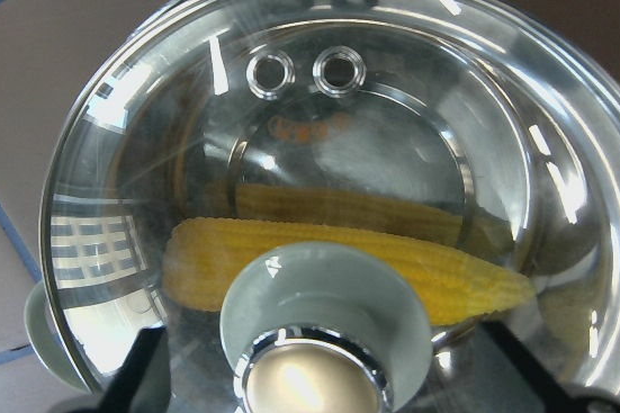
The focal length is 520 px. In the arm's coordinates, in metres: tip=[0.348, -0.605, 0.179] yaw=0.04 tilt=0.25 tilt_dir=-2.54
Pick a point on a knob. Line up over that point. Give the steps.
Knob: pixel (312, 374)
Where the gripper would land: (318, 336)
Error right in the picture ≈ 0.002 m
Error up in the picture ≈ 0.008 m, after correcting for the viewing angle (in raw pixels, the point is below the landing spot)
Picture right, in the arm's axes = (cos(yaw), sin(yaw)) = (cos(0.04), sin(0.04)) = (0.999, 0.040)
Picture up, in the arm's axes = (-sin(yaw), cos(yaw)) = (-0.040, 0.999)
Move = error right × picture right + error up × picture up = 0.002 × (0.999, 0.040) + 0.008 × (-0.040, 0.999) = (0.002, 0.008) m
New position = tip + move = (0.348, -0.605) + (0.002, 0.008) = (0.350, -0.597) m
Length of the move = √(0.002² + 0.008²) = 0.008 m
Already lined up (within 0.02 m)? 0.008 < 0.02, so yes
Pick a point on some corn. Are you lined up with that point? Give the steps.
Corn: pixel (425, 271)
Where the gripper would land: (318, 336)
Error right in the picture ≈ 0.037 m
Error up in the picture ≈ -0.019 m, after correcting for the viewing angle (in raw pixels, the point is above the landing spot)
Picture right, in the arm's axes = (cos(yaw), sin(yaw)) = (cos(0.04), sin(0.04)) = (0.999, 0.040)
Picture up, in the arm's axes = (-sin(yaw), cos(yaw)) = (-0.040, 0.999)
Move = error right × picture right + error up × picture up = 0.037 × (0.999, 0.040) + (-0.019) × (-0.040, 0.999) = (0.038, -0.018) m
New position = tip + move = (0.348, -0.605) + (0.038, -0.018) = (0.386, -0.623) m
Length of the move = √(0.038² + (-0.018)²) = 0.042 m
Lined up (within 0.02 m)? 0.042 ≥ 0.02, so no
